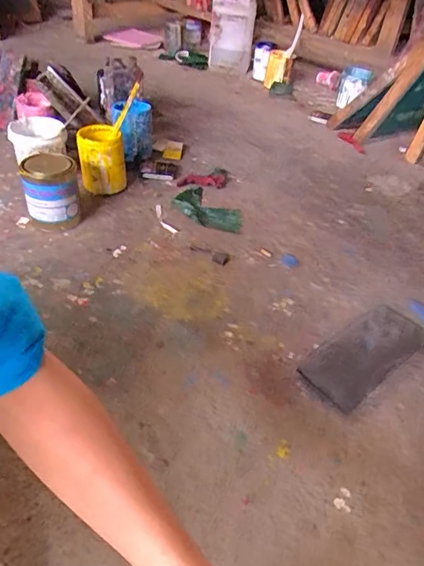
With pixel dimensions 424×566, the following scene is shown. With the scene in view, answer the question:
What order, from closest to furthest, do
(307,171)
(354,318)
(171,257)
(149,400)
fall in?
(149,400) < (354,318) < (171,257) < (307,171)

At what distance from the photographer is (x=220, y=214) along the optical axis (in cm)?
102.9

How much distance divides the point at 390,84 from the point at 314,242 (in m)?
0.703

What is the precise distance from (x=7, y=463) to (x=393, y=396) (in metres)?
0.547

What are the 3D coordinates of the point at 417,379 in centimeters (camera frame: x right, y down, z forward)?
(32.2, 15.1, 68.3)

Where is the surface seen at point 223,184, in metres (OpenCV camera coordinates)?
(0.030, -0.247, 1.094)

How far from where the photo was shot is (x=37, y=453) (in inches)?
11.74

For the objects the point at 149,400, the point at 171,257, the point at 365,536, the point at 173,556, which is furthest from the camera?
the point at 171,257

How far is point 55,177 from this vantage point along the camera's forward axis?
2.867 ft

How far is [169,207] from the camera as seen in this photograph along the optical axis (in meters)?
1.018

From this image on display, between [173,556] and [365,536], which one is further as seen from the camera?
[365,536]

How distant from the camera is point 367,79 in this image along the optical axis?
1602 mm

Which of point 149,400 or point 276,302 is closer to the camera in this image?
point 149,400

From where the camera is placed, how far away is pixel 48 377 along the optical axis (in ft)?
0.983

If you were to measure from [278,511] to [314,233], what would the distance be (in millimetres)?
637

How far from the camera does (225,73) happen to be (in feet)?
6.299

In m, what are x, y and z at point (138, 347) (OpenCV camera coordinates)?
(-0.119, 0.105, 0.703)

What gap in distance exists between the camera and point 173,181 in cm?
112.3

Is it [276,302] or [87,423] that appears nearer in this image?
[87,423]

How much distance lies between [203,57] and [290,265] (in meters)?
1.577

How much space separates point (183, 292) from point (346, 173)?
732mm

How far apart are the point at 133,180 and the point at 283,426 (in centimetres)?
76.2

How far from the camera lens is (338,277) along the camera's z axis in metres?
0.882
